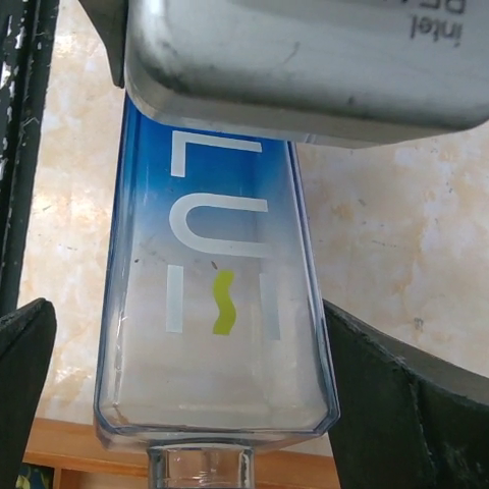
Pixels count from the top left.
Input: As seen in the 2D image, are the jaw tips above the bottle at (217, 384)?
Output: Yes.
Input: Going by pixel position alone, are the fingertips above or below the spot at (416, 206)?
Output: In the picture, the fingertips are below the spot at (416, 206).
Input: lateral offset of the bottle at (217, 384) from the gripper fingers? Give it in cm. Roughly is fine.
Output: Just about 1 centimeter right.
